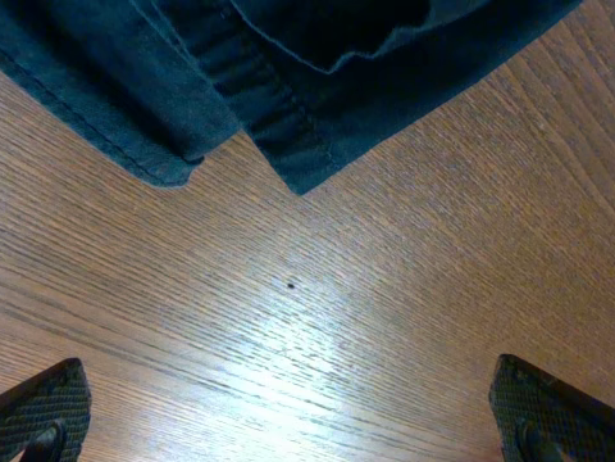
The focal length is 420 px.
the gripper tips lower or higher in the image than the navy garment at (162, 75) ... lower
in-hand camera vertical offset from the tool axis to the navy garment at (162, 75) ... up: 6.3 cm
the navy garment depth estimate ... 9.0 cm
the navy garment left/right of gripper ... left
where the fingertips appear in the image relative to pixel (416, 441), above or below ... above
